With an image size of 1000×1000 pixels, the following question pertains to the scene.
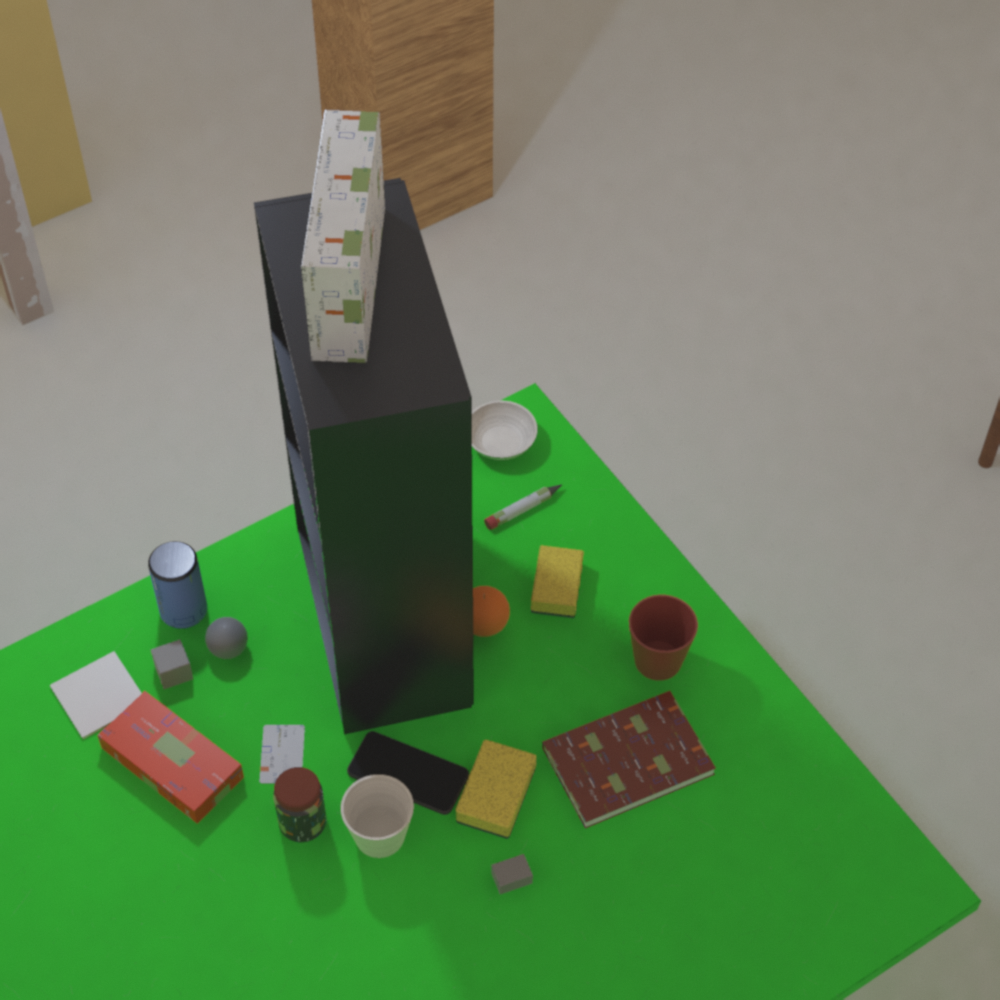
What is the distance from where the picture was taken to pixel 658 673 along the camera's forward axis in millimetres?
2563

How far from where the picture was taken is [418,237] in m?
2.183

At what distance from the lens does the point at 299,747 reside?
2.518 meters

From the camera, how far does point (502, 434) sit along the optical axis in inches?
111.41

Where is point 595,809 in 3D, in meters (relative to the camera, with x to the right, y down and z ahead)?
(0.122, 0.395, 2.449)

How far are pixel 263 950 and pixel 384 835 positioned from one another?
210 millimetres

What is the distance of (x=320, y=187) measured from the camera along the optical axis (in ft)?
6.631

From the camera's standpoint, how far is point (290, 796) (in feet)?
7.768

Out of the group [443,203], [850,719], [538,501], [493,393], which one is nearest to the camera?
[538,501]

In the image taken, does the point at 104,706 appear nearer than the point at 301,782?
No

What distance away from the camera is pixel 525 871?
2.389 metres

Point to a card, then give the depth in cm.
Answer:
[280, 750], 251.6 cm

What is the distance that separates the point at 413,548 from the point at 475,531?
502 mm

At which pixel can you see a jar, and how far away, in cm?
[299,804], 236.1 cm

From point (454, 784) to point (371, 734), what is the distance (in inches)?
5.21

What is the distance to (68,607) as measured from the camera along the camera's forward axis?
3402 mm

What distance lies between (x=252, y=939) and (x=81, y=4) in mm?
2704

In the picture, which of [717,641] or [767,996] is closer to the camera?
[767,996]

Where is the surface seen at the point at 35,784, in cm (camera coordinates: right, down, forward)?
(-60.2, 36.9, 248.4)
